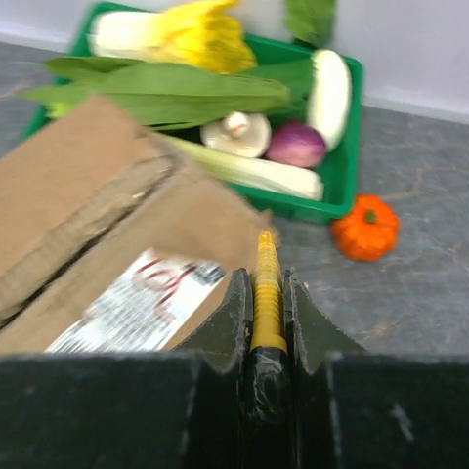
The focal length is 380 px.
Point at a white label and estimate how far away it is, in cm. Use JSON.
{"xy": [148, 303], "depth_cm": 23.4}
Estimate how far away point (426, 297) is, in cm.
46.6
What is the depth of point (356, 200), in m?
0.448
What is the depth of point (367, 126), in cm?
55.9
